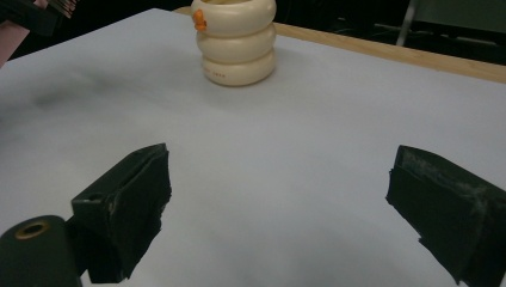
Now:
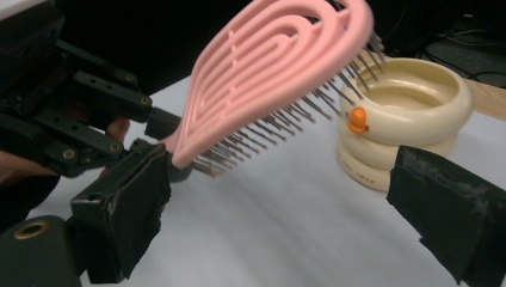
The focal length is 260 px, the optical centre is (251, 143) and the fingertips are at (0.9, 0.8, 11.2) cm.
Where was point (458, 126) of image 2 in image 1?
[270, 19]
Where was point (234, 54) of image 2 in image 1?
out of view
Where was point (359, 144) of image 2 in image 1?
[208, 44]
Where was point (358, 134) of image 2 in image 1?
[204, 34]
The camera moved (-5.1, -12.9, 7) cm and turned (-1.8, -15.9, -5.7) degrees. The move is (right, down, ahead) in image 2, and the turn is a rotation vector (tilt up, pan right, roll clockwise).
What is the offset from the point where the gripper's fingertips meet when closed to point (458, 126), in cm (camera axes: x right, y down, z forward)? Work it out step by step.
In image 1: (270, 19)
Lens distortion: small
Without the rotation = (270, 19) rotated by (1.8, 15.9, 5.7) degrees = (361, 6)
Disparity in y = 6 - 126 = -120 px
Pixels from centre = 6 - 143 = -137 px
Depth = (focal length · move down - pixels from centre · move ahead) / disparity = (260 · (-12.9) - (-137) · 7) / (-120) = (-3354 - (-959)) / (-120) = -2395 / (-120) = 20.0 cm
Right of the camera ≈ 16.1 cm
Down from the camera ≈ -1.4 cm
From the fingertips = (right, down, depth) - fingertips = (16.1, -1.4, 20.0) - (0.9, 0.8, 11.2) = (15.2, -2.2, 8.8) cm
Between the fingers? no
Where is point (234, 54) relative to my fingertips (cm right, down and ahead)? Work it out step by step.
In image 1: out of view, so can't triangulate
Estimated depth ≈ 12.4 cm
Right of the camera = (x - centre x) · depth / focal length = (234 - 251) · 12.4 / 260 = -0.8 cm
Down from the camera = (y - centre y) · depth / focal length = (54 - 143) · 12.4 / 260 = -4.2 cm
From the fingertips = (right, down, depth) - fingertips = (-0.8, -4.2, 12.4) - (0.9, 0.8, 11.2) = (-1.7, -5.0, 1.2) cm
Between the fingers? no
